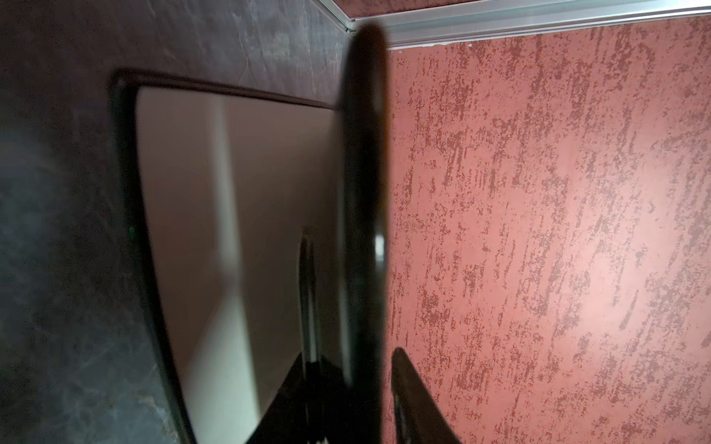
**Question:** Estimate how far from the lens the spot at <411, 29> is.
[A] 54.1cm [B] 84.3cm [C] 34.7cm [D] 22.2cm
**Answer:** [C] 34.7cm

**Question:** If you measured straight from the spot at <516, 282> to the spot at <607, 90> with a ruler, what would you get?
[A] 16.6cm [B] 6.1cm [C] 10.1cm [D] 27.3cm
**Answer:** [D] 27.3cm

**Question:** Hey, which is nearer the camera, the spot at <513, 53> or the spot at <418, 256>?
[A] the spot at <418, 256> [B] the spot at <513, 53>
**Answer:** [B] the spot at <513, 53>

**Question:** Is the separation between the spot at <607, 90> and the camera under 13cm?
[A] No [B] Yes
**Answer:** [A] No

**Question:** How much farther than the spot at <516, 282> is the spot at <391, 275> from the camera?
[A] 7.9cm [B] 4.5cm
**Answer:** [A] 7.9cm

